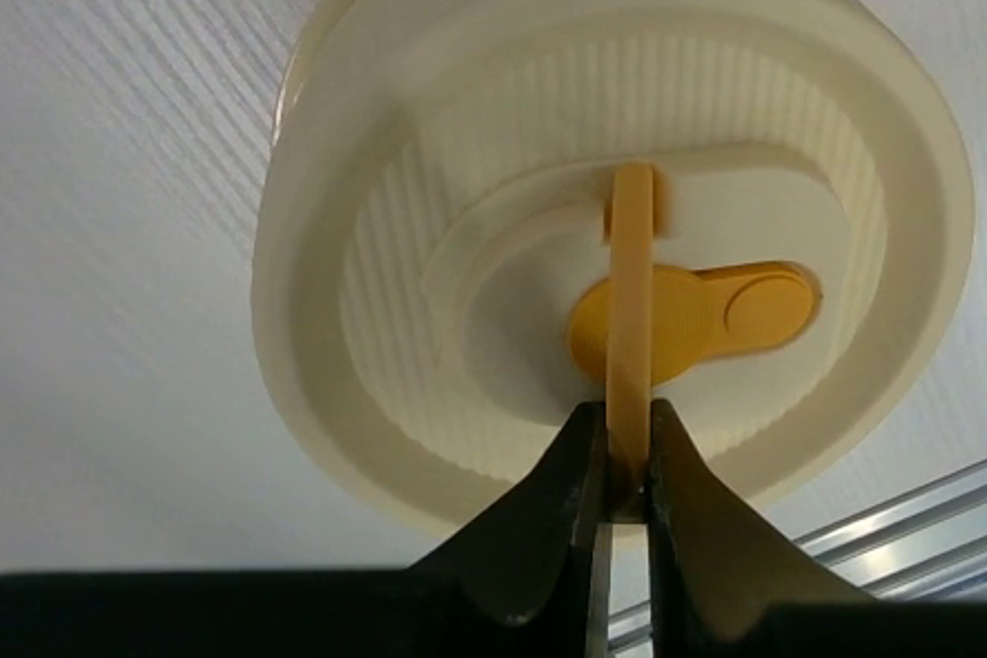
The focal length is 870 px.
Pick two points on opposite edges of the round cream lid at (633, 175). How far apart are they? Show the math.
True span ≈ 10.4 cm
Edge pixels: (261, 210), (960, 145)
Span in pixels = √((960 − 261)² + (210 − 145)²) = 702 px
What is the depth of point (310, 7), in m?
0.179
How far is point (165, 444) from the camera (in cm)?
24.4
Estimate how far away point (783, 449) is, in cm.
16.1
